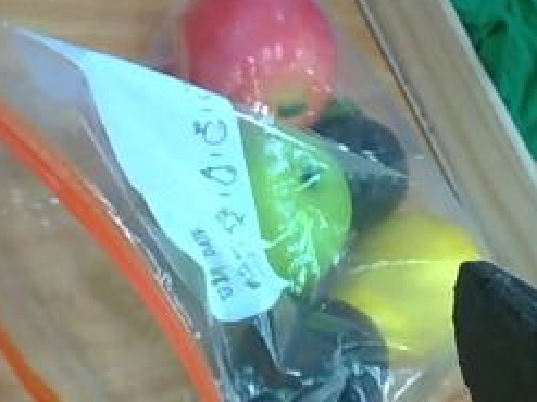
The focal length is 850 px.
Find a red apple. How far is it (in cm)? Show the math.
Position in the image: (253, 38)
Opposite edges: (186, 7), (335, 73)
Size in the image = √((335 - 186)² + (73 - 7)²) = 163 px
Actual size ≈ 7.6 cm
Depth = focal length · actual size / size in the image = 850 · 7.6 / 163 = 39.6 cm
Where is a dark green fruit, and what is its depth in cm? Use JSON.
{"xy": [311, 381], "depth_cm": 31.2}
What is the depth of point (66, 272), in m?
0.335
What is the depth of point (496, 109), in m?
0.550
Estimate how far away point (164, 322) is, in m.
0.245
